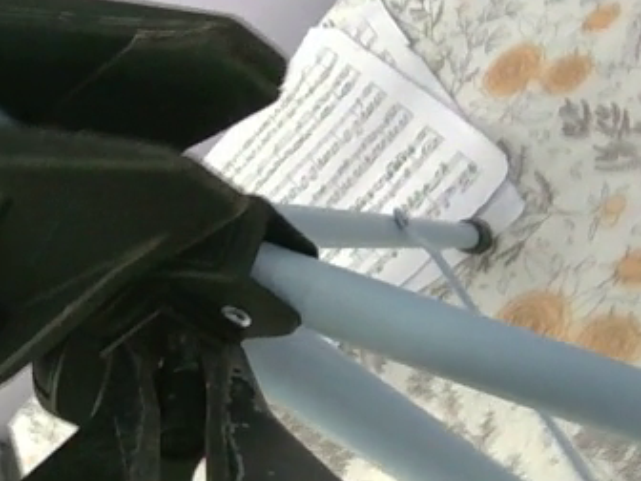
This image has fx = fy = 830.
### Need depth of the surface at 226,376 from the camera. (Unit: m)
0.120

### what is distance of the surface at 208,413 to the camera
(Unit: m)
0.105

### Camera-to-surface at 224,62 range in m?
0.120

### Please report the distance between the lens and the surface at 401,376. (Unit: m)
0.455

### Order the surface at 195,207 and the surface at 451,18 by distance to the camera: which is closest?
surface at 195,207

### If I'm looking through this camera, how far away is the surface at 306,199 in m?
0.601

